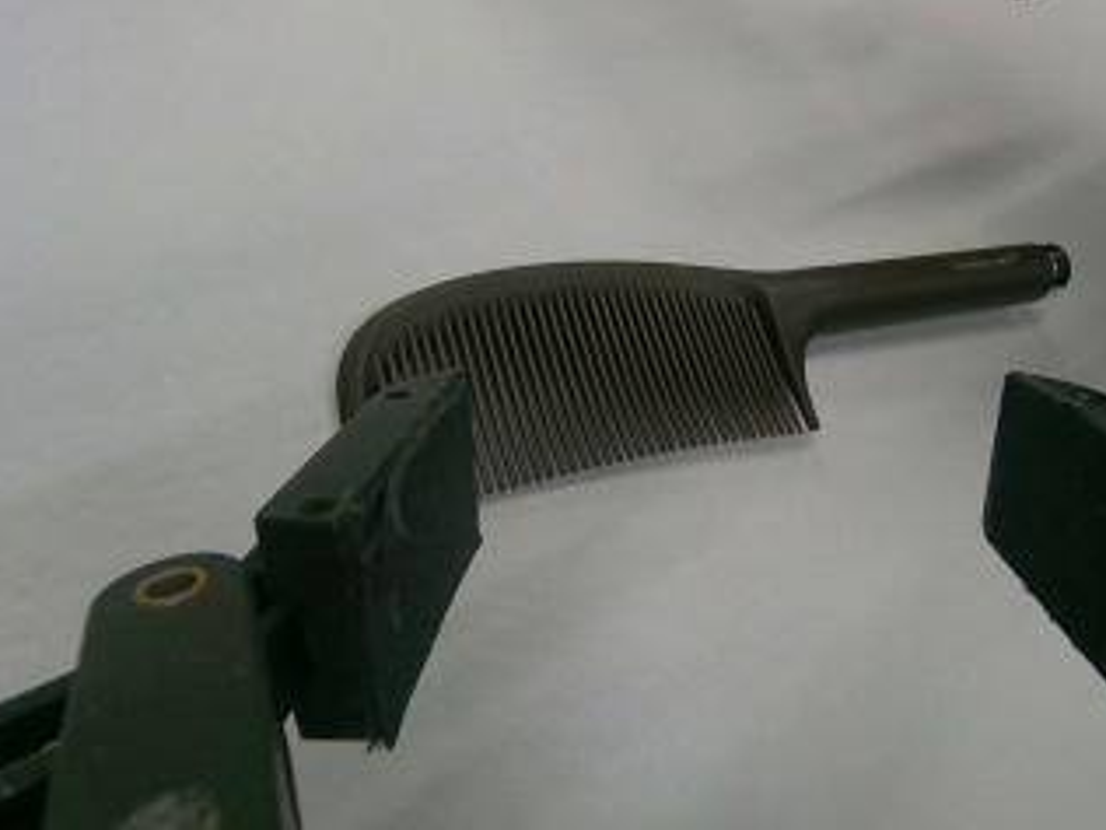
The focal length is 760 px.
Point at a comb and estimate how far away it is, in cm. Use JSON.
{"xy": [614, 348], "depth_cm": 17.6}
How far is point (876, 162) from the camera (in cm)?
26.5
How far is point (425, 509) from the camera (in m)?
0.082
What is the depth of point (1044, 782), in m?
0.168
